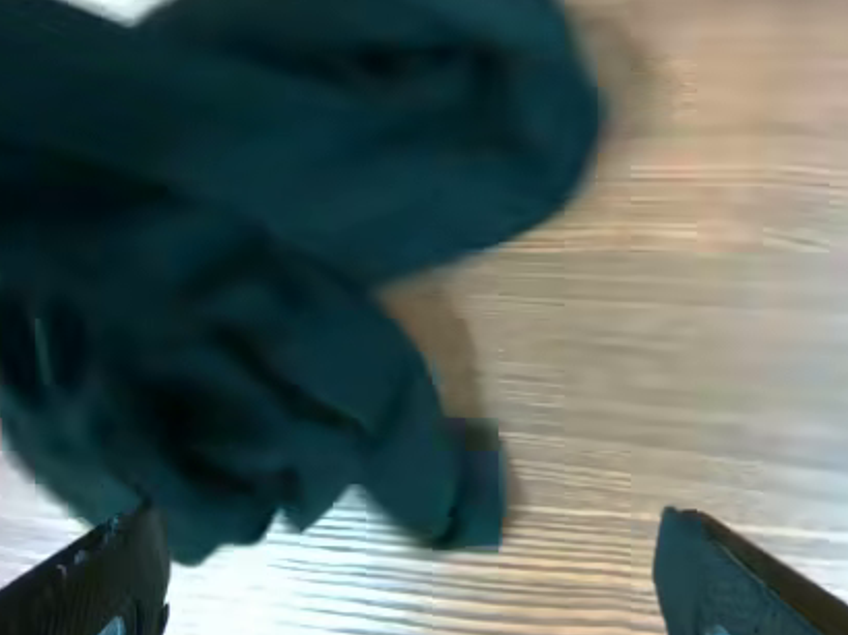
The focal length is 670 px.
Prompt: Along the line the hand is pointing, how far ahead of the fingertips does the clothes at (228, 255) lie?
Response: 23.0 cm

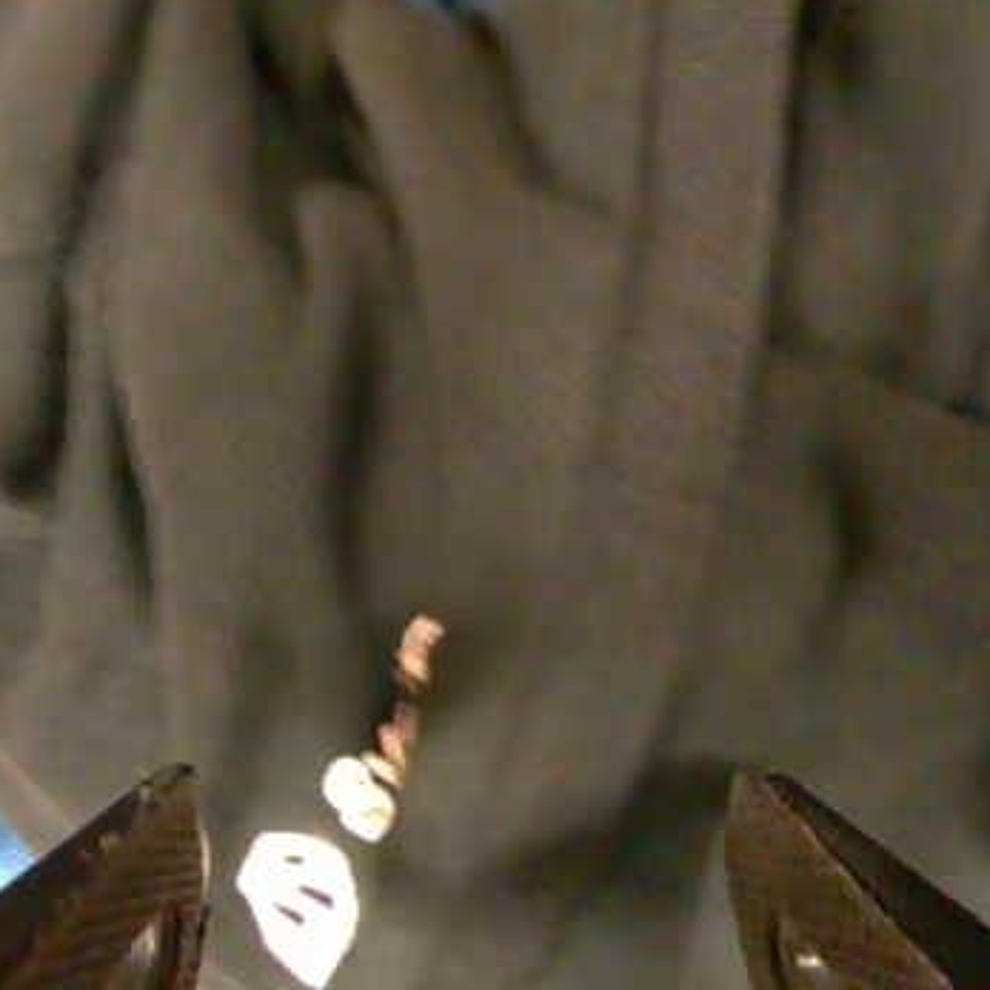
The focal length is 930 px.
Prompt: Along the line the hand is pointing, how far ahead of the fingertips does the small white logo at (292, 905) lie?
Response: 1.1 cm

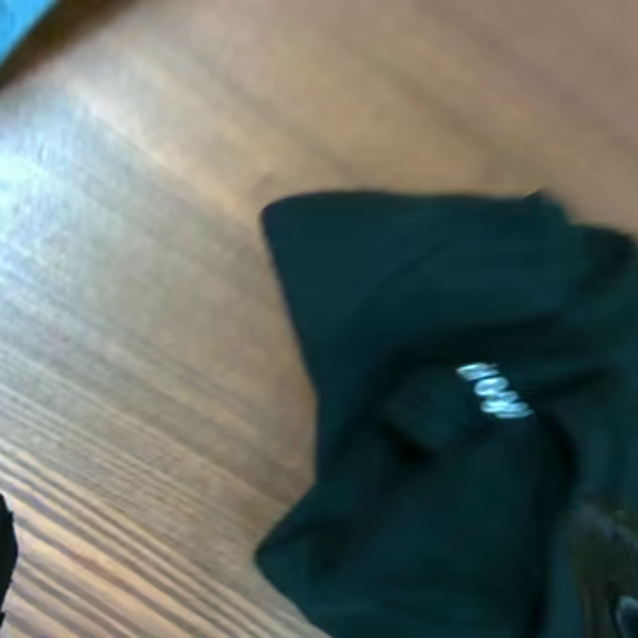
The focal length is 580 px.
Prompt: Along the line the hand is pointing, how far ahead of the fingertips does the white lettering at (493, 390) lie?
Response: 14.2 cm

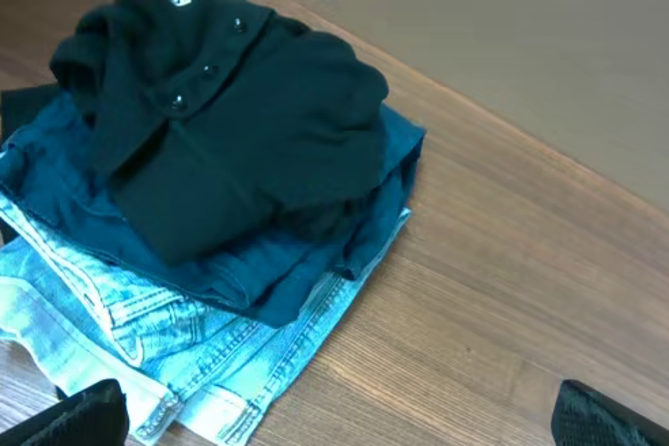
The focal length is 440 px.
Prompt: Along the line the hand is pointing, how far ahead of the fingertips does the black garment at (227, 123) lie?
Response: 22.6 cm

